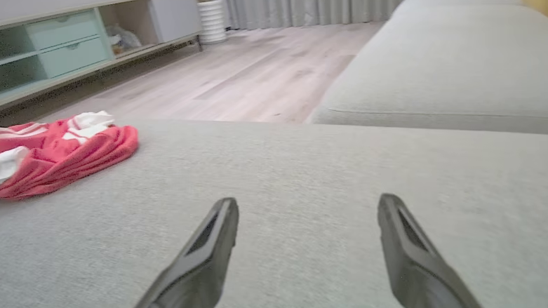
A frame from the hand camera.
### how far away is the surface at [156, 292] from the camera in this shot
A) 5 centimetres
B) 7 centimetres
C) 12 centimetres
B)

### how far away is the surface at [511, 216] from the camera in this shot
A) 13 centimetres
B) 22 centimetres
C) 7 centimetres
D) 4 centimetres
B)

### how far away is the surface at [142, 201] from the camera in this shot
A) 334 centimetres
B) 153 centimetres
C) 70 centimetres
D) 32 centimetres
D)

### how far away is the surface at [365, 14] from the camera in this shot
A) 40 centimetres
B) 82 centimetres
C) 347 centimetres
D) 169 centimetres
C)

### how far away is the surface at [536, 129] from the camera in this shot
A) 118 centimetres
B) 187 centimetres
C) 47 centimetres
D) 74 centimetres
C)

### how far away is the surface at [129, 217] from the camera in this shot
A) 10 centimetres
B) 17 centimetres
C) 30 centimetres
C)

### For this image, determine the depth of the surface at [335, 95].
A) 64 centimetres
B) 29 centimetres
A)

